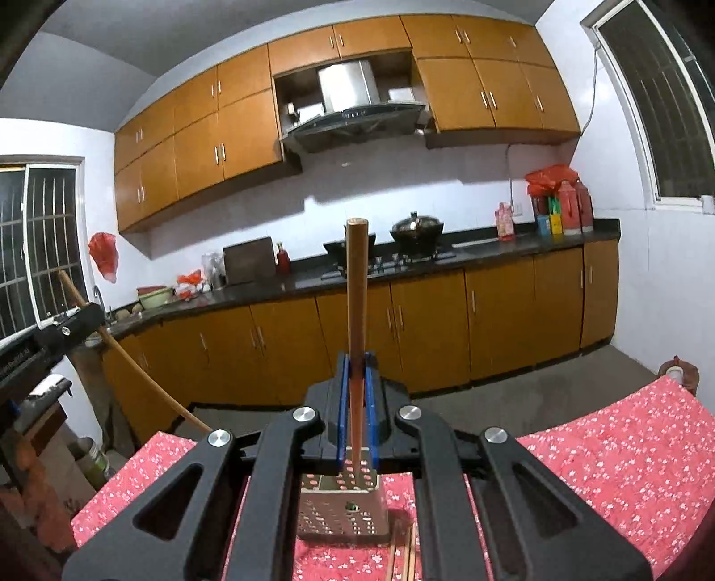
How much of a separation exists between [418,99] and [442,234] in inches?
37.80

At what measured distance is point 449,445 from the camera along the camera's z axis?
0.063 metres

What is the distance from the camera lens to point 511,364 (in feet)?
4.544

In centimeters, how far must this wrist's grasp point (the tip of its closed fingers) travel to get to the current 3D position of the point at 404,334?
130.3

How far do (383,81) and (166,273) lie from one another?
2.427m

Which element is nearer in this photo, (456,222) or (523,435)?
(523,435)

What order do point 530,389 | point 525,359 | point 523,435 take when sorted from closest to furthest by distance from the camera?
point 523,435
point 530,389
point 525,359

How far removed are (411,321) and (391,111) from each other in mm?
1140

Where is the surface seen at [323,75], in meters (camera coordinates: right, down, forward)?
(-0.213, -1.357, 1.349)

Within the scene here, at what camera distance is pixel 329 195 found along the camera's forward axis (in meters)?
1.829

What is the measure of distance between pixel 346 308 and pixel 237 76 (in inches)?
67.32

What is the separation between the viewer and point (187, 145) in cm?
145.8

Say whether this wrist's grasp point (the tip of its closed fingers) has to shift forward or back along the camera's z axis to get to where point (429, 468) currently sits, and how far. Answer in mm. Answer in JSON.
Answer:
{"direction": "back", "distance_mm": 74}

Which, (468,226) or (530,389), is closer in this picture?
(530,389)

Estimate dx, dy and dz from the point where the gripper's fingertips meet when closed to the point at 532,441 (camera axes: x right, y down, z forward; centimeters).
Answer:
(29.2, 21.6, 21.3)

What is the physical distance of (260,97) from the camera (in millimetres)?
1354

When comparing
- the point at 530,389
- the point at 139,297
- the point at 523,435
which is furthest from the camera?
the point at 139,297

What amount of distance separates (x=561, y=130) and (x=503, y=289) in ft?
4.013

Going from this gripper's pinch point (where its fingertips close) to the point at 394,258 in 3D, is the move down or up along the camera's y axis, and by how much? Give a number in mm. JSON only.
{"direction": "up", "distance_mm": 219}

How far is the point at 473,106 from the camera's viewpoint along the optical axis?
1.269 m

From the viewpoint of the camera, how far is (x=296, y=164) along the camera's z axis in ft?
5.533

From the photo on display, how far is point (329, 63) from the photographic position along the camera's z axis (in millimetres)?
1290

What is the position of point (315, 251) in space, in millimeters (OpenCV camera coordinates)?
(-289, -274, 1915)

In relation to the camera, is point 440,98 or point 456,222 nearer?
point 440,98

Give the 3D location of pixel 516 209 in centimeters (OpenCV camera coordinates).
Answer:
(116.5, -58.8, 171.1)

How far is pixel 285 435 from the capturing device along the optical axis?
0.222 ft

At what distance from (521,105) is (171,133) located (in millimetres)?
2418
